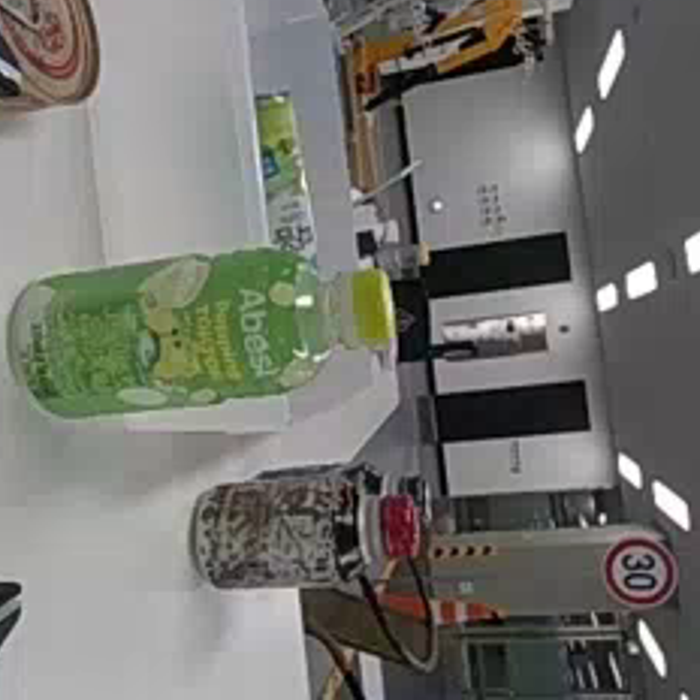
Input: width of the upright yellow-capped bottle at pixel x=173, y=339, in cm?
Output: That'd be about 6.1 cm.
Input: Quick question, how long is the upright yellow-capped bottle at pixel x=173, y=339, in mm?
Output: Around 147 mm, longest side.
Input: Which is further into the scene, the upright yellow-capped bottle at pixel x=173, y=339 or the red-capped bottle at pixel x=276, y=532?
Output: The red-capped bottle is further.
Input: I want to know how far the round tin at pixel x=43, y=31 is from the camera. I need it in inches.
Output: It's roughly 10.4 in from the lens.
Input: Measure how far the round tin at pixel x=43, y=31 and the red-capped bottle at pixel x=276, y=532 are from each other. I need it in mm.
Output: Just about 283 mm.
